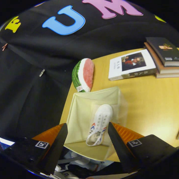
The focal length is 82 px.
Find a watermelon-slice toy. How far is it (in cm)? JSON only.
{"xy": [83, 74], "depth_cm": 48.8}
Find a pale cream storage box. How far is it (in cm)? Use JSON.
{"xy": [82, 109], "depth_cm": 39.5}
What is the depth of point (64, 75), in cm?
104.3
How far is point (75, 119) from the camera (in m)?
0.348
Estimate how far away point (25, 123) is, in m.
0.648
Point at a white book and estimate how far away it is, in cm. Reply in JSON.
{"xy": [131, 64], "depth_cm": 36.0}
